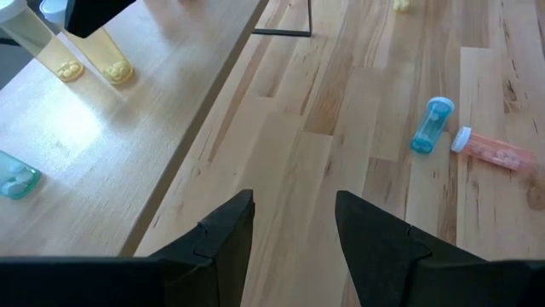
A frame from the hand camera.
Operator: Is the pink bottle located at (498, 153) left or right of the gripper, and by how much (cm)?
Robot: Right by 21.2 cm.
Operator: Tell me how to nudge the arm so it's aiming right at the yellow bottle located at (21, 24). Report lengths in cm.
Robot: Left by 18.6 cm and up by 7.6 cm.
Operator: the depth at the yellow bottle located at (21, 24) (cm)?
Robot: 19.0 cm.
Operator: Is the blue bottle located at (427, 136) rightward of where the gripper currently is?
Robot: Yes.
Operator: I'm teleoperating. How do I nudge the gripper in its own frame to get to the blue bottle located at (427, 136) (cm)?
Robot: Right by 15.1 cm, down by 2.5 cm and forward by 18.3 cm.
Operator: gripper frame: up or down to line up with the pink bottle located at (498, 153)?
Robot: Down.
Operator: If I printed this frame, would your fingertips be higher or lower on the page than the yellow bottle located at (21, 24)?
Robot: Lower.
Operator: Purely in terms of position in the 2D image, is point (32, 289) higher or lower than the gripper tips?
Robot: Lower.
